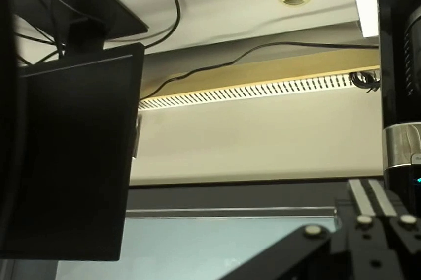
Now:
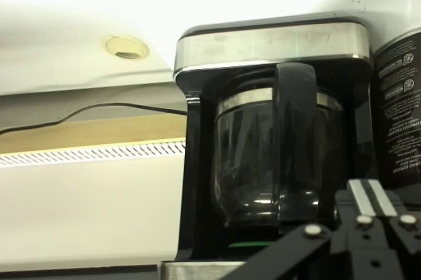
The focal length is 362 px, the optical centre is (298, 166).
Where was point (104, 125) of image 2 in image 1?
[269, 65]
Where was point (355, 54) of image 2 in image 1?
out of view
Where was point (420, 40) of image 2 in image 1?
out of view
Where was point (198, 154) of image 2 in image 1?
[392, 59]
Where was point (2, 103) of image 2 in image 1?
[184, 53]
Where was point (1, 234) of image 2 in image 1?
[192, 156]
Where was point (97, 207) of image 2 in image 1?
[263, 134]
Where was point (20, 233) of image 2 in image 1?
[206, 154]
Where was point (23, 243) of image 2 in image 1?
[209, 162]
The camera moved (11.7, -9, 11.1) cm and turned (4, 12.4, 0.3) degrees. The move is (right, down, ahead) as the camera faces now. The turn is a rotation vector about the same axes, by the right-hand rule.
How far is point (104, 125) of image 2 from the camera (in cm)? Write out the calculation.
Match in image 1: (269, 65)
Lens distortion: small
With the camera's turn undone = (269, 65) rotated by (-4, -12.4, -0.3) degrees = (188, 89)
Shift in x = 188 − 104 = 84 px
Pixels from centre = 188 − 298 = -110 px
Depth = (focal length × move right − pixels from centre × move ahead) ÷ shift = (362 × 11.7 − (-110) × 11.1) ÷ 84 = (4235.4 − (-1221)) ÷ 84 = 5456.4 ÷ 84 = 65.0 cm
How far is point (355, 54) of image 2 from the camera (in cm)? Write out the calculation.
Match in image 1: out of view, so can't triangulate
Depth ≈ 32.4 cm
